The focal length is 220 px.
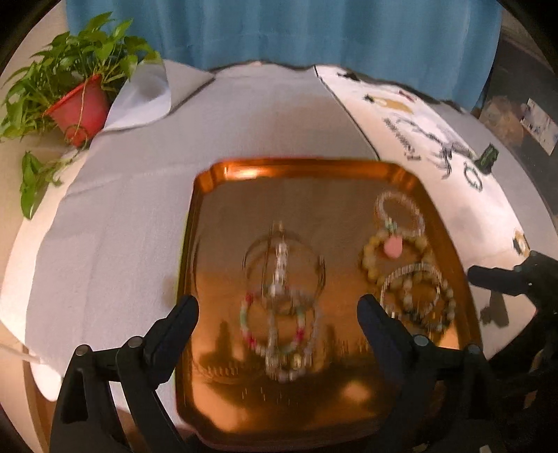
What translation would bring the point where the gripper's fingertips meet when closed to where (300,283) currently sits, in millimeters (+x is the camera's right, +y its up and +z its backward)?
(18, -2, -35)

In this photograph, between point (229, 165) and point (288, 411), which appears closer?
point (288, 411)

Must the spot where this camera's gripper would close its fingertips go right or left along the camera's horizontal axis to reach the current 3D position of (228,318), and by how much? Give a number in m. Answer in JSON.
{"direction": "left", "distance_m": 0.037}

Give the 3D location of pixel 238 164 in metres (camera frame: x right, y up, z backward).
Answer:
(-0.043, 0.078, -0.219)

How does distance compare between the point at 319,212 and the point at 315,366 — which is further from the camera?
the point at 319,212

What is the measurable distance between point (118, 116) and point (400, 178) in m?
0.53

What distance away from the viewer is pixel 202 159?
0.25 m

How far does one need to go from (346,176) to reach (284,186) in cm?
7.3

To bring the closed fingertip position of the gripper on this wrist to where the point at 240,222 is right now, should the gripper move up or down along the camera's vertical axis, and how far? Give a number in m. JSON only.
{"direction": "up", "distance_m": 0.048}

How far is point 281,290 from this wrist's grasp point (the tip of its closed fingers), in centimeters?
3.3

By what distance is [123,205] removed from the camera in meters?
0.21

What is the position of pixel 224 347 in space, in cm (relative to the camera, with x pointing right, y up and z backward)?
(-3.9, -8.1, -14.0)

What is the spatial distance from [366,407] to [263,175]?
0.789 feet

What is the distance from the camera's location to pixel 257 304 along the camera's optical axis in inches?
6.15

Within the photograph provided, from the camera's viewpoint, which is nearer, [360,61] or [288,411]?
[288,411]

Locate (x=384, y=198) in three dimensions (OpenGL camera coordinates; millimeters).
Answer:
(118, 42, -213)

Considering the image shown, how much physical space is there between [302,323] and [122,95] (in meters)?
0.53

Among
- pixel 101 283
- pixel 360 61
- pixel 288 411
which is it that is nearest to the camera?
pixel 288 411

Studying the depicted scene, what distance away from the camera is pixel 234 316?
0.15m

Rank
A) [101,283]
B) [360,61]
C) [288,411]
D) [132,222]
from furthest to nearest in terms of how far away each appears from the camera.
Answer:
[360,61] → [132,222] → [101,283] → [288,411]

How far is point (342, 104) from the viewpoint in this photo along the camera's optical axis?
341 millimetres

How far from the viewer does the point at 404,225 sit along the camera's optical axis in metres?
0.19

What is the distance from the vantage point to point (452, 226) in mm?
195

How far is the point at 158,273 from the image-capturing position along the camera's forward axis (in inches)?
6.58

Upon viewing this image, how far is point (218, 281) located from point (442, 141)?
45.8cm

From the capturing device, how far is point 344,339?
0.465 feet

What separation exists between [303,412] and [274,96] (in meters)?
0.46
